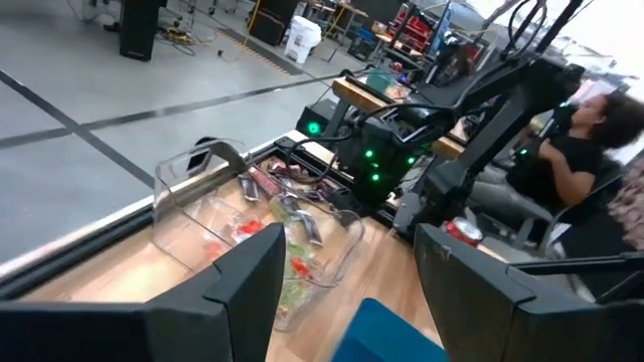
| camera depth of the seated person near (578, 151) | 161.2 centimeters |
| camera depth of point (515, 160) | 171.7 centimeters |
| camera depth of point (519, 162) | 169.9 centimeters |
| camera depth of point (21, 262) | 32.0 centimeters |
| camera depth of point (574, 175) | 162.0 centimeters |
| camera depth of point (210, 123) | 256.4 centimeters |
